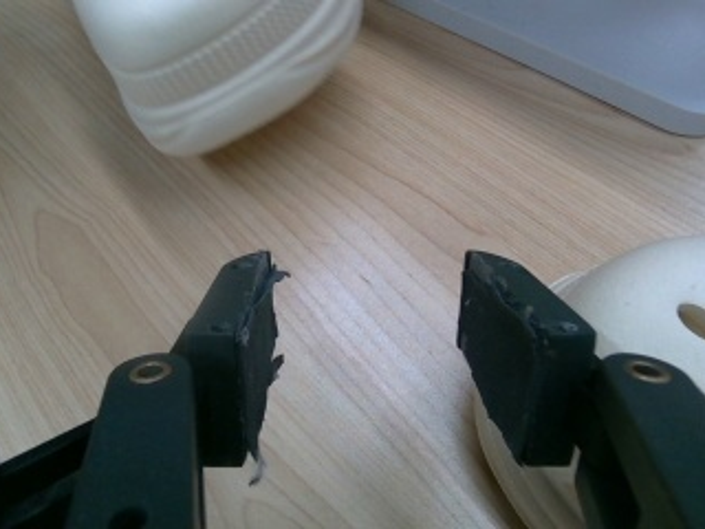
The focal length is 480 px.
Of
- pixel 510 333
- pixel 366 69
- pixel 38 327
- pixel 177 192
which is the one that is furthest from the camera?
pixel 366 69

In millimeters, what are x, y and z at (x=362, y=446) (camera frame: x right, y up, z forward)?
(3, -59, 155)

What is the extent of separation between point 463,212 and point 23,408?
0.182 metres

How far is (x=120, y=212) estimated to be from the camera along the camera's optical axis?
8.14 inches

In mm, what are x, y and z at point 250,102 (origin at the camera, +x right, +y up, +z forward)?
(-38, 59, 174)

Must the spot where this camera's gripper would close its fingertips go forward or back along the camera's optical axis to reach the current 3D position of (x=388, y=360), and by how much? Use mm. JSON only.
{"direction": "forward", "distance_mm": 57}

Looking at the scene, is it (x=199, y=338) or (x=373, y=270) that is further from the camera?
(x=373, y=270)

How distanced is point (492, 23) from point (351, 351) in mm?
182

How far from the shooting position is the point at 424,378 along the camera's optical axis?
0.166 m

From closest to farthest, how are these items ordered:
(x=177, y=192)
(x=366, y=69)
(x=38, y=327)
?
(x=38, y=327)
(x=177, y=192)
(x=366, y=69)

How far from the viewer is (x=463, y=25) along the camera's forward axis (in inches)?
9.92

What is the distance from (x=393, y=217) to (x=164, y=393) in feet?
0.485

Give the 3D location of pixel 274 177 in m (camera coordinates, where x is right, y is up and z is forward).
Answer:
(-0.035, 0.039, 0.213)

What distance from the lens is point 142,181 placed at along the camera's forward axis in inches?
8.48

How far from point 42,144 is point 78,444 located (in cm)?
21.9

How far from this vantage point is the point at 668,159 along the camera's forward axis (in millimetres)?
210

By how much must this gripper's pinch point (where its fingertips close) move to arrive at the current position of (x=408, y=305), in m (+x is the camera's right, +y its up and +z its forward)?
(0.017, -0.009, 0.067)

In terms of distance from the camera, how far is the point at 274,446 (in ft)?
0.512

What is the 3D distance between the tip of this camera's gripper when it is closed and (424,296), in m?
0.073

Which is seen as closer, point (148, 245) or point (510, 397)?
point (510, 397)

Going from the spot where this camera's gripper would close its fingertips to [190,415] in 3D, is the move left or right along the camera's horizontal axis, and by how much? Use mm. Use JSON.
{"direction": "left", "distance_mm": 24}

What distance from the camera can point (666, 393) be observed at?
0.212 ft

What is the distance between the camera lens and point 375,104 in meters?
0.234

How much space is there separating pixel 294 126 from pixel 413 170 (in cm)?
6.2

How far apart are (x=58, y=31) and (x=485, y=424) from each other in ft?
1.038

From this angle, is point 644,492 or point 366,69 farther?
point 366,69

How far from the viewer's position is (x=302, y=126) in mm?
228
